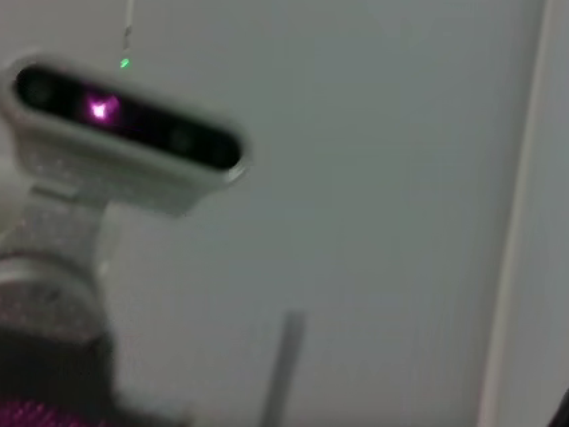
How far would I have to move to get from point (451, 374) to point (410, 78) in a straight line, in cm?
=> About 26.3 cm apart.
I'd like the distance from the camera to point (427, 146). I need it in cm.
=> It's roughly 69.7 cm from the lens.
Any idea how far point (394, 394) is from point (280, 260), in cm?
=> approx 15.5 cm
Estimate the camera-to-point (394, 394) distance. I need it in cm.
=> Estimated at 71.1 cm.
